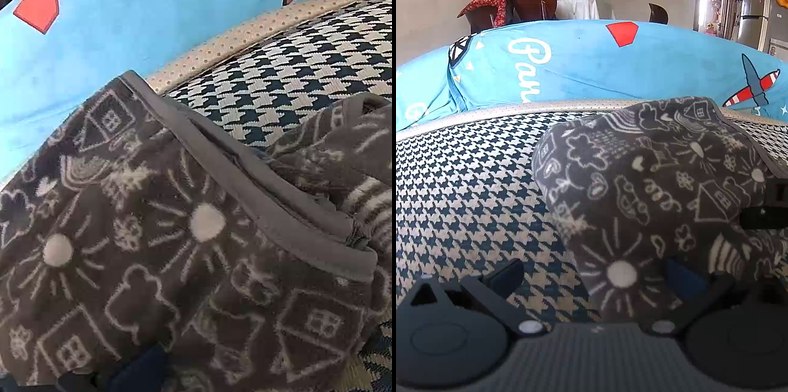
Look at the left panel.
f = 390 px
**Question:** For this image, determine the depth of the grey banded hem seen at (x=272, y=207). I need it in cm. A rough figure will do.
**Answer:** 14 cm

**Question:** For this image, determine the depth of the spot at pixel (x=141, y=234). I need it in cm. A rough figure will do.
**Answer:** 18 cm

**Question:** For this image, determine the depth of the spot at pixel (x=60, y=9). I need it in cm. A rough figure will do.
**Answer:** 36 cm

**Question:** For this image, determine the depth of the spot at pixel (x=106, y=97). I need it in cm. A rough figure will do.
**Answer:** 23 cm

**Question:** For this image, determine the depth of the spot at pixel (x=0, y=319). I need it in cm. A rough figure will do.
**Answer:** 18 cm

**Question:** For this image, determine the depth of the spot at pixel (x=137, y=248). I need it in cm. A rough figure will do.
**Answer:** 17 cm

